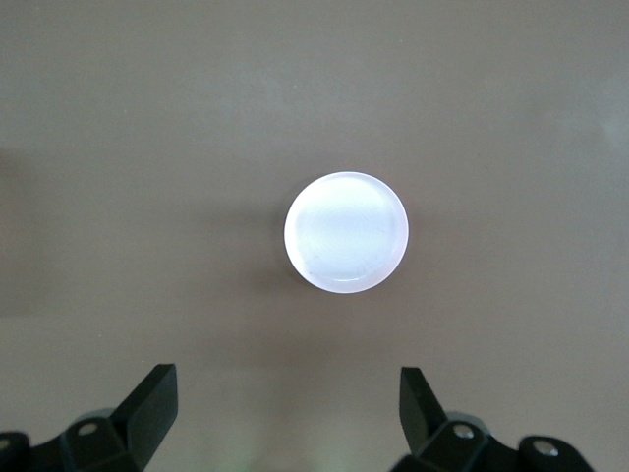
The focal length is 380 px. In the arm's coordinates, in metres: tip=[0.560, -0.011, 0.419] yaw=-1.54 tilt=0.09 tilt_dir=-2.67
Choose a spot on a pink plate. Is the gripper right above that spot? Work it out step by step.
Pink plate: pixel (346, 233)
Going straight down, the gripper lands at: (296, 224)
Gap right in the picture ≈ 0.076 m
Gap up in the picture ≈ -0.016 m
Picture right, in the arm's axes = (cos(yaw), sin(yaw)) = (cos(-1.54), sin(-1.54)) = (0.031, -1.000)
Picture up, in the arm's axes = (-sin(yaw), cos(yaw)) = (1.000, 0.031)
Move = gap right · picture right + gap up · picture up = 0.076 · (0.031, -1.000) + (-0.016) · (1.000, 0.031) = (-0.014, -0.076) m
Goal = tip + move = (0.560, -0.011) + (-0.014, -0.076) = (0.546, -0.087) m
Length of the move = √((-0.014)² + (-0.076)²) = 0.077 m
Lined up (within 0.02 m)? 0.077 ≥ 0.02, so no
